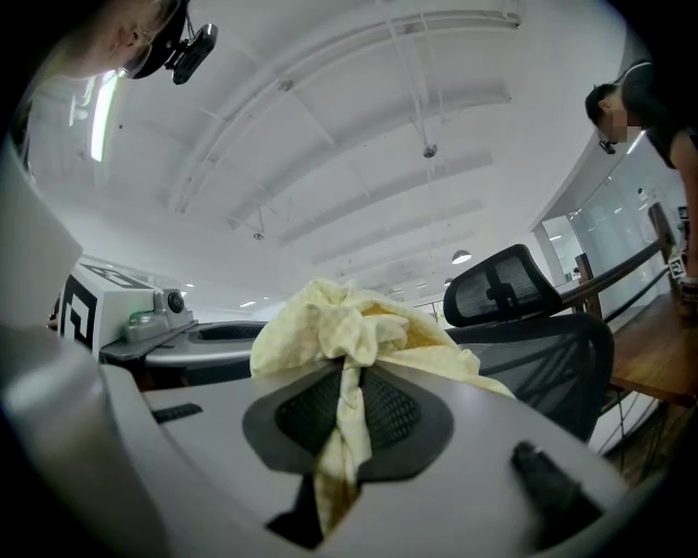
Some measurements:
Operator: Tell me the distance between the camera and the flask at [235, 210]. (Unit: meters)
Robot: I can't find the flask in this picture.
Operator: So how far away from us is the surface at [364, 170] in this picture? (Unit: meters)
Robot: 2.63 m
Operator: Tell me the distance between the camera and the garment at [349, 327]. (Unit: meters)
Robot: 0.10 m
